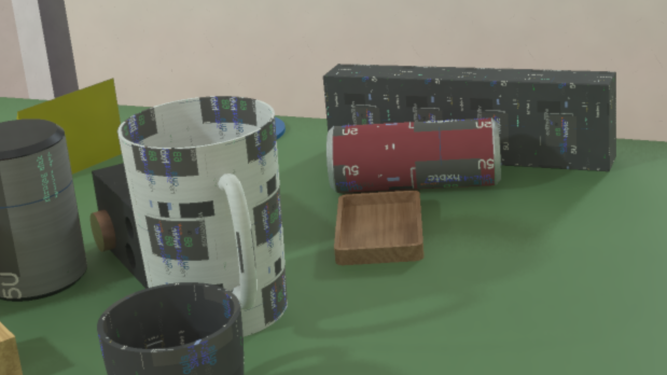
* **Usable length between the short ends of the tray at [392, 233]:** 9.2 cm
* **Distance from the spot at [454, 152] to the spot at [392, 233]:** 9.1 cm
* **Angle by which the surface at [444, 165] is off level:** 89°
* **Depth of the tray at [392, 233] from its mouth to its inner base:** 0.8 cm
